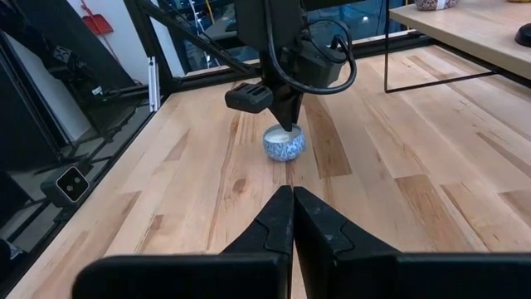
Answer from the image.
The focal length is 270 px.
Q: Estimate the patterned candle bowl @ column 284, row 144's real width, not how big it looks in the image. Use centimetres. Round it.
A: I'd estimate 6 centimeters.
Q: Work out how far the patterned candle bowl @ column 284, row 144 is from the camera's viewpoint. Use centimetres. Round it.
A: 38 centimeters from the camera.
